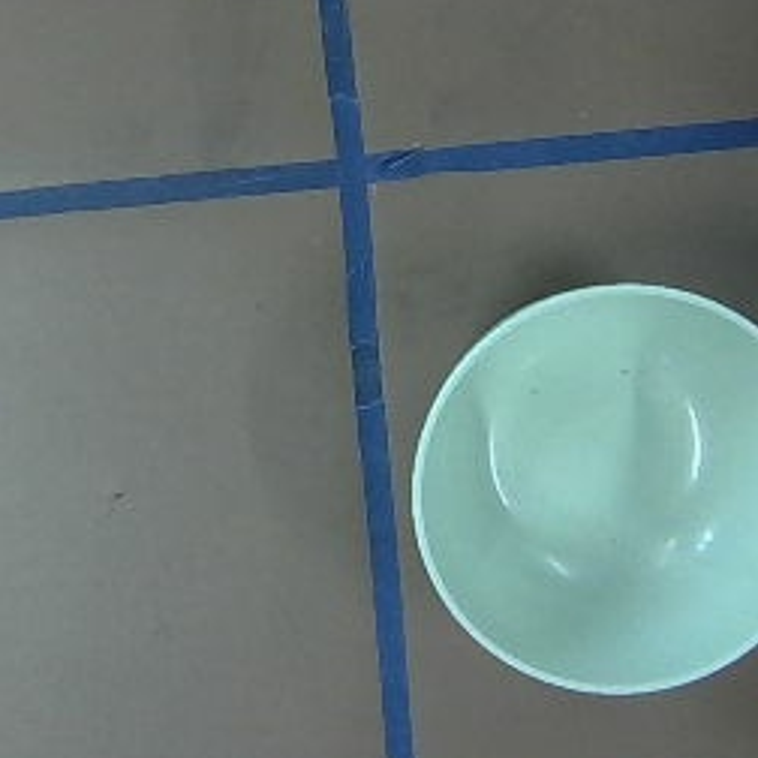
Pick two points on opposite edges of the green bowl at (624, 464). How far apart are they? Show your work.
Real span ≈ 13.2 cm
Edges: (624, 287), (624, 693)
Span in the image = 693 - 287 = 406 px
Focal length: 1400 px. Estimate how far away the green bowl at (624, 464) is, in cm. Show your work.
Depth = focal length · real span / span in the image = 1400 · 13.2 / 406 = 45.5 cm
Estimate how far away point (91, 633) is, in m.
0.51
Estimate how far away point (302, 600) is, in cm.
51.0
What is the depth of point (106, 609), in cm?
51.0
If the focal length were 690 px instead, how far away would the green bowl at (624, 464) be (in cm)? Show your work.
Depth = focal length · real span / span in the image = 690 · 13.2 / 406 = 22.4 cm
